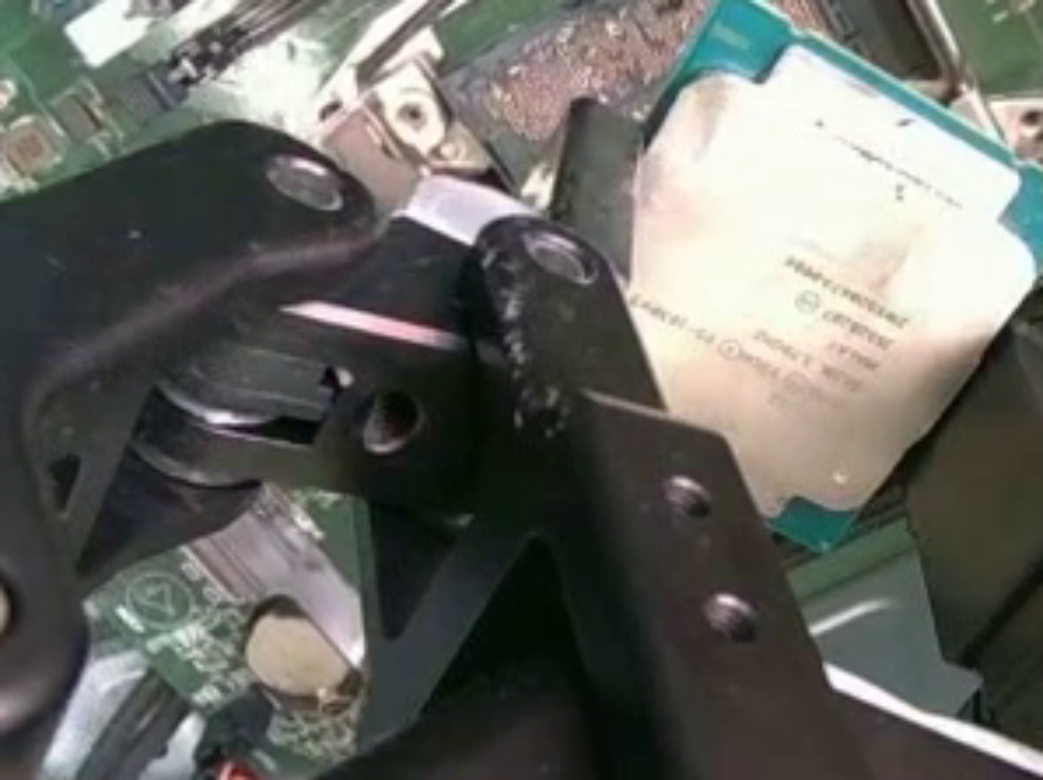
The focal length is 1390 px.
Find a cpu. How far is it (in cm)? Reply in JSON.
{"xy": [838, 278], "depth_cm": 14.8}
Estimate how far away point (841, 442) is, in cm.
15.7
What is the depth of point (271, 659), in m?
0.26
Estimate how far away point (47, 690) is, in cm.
6.2
